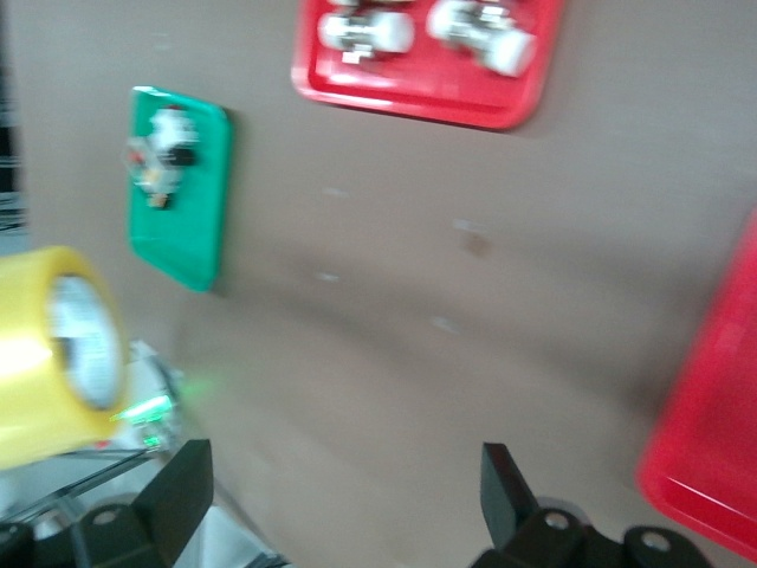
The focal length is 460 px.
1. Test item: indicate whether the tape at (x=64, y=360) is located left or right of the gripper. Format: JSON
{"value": "left"}
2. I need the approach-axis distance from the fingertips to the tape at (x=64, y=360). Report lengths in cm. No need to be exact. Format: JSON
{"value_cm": 6}
